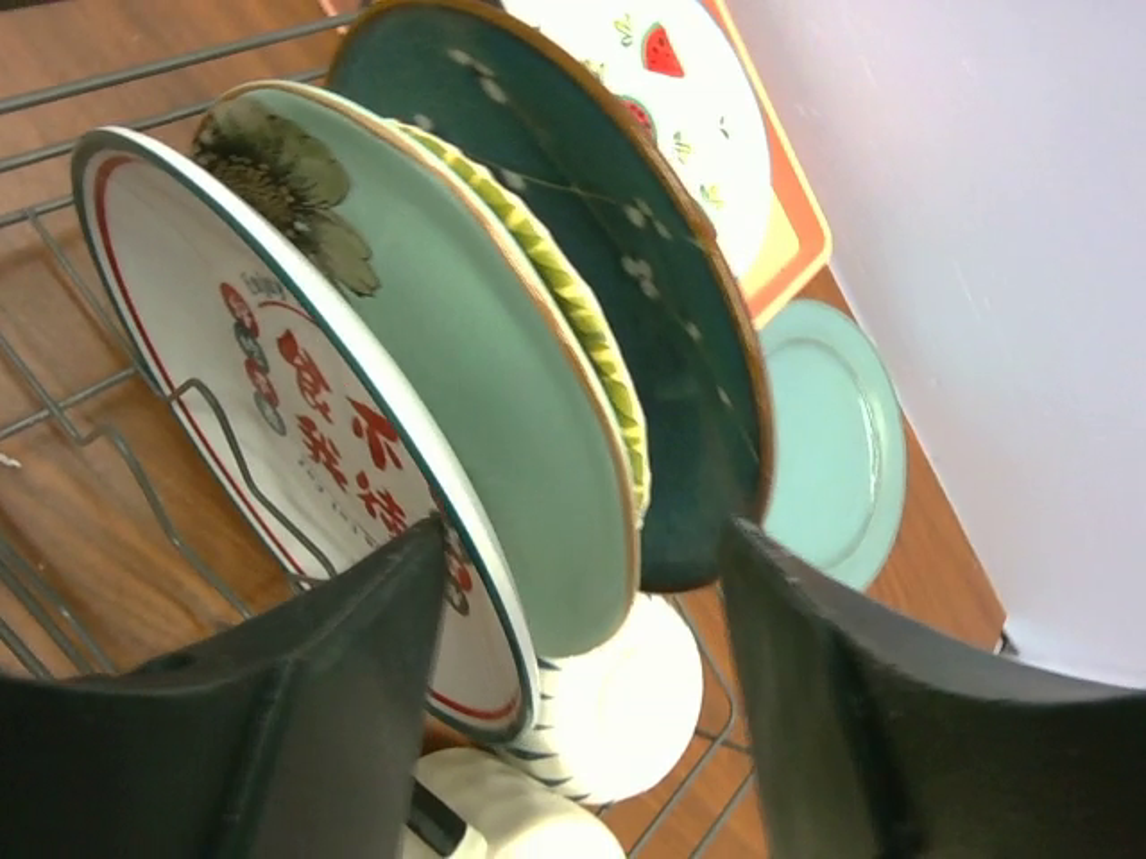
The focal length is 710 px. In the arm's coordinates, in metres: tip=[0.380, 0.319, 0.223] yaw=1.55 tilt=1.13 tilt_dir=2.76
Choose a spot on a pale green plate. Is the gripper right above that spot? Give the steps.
Pale green plate: pixel (400, 233)
Going straight down, the gripper lands at: (314, 529)
Gap right in the picture ≈ -0.025 m (measured in the arm's xy plane; from this camera angle, the point appears right of the landing spot)
Gap up in the picture ≈ 0.076 m
Picture right, in the arm's axes = (cos(yaw), sin(yaw)) = (cos(1.55), sin(1.55)) = (0.021, 1.000)
Picture up, in the arm's axes = (-sin(yaw), cos(yaw)) = (-1.000, 0.021)
Move = gap right × picture right + gap up × picture up = -0.025 × (0.021, 1.000) + 0.076 × (-1.000, 0.021) = (-0.077, -0.023) m
Goal = tip + move = (0.380, 0.319) + (-0.077, -0.023) = (0.303, 0.296) m
Distance to move = √((-0.077)² + (-0.023)²) = 0.080 m
Lined up (within 0.02 m)? 0.080 ≥ 0.02, so no
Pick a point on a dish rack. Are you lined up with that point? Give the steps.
Dish rack: pixel (133, 562)
Going straight down, the gripper lands at: (314, 529)
Gap right in the picture ≈ -0.068 m
Gap up in the picture ≈ -0.013 m
Picture right, in the arm's axes = (cos(yaw), sin(yaw)) = (cos(1.55), sin(1.55)) = (0.021, 1.000)
Picture up, in the arm's axes = (-sin(yaw), cos(yaw)) = (-1.000, 0.021)
Move = gap right × picture right + gap up × picture up = -0.068 × (0.021, 1.000) + (-0.013) × (-1.000, 0.021) = (0.012, -0.068) m
Goal = tip + move = (0.380, 0.319) + (0.012, -0.068) = (0.392, 0.251) m
Distance to move = √(0.012² + (-0.068)²) = 0.069 m
Lined up (within 0.02 m)? 0.069 ≥ 0.02, so no
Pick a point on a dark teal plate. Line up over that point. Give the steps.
Dark teal plate: pixel (452, 67)
Going straight down, the gripper lands at: (314, 529)
Gap right in the picture ≈ -0.013 m (measured in the arm's xy plane; from this camera angle, the point appears right of the landing spot)
Gap up in the picture ≈ 0.126 m
Picture right, in the arm's axes = (cos(yaw), sin(yaw)) = (cos(1.55), sin(1.55)) = (0.021, 1.000)
Picture up, in the arm's axes = (-sin(yaw), cos(yaw)) = (-1.000, 0.021)
Move = gap right × picture right + gap up × picture up = -0.013 × (0.021, 1.000) + 0.126 × (-1.000, 0.021) = (-0.126, -0.010) m
Goal = tip + move = (0.380, 0.319) + (-0.126, -0.010) = (0.254, 0.309) m
Distance to move = √((-0.126)² + (-0.010)²) = 0.126 m
Already lined up (within 0.02 m)? 0.126 ≥ 0.02, so no
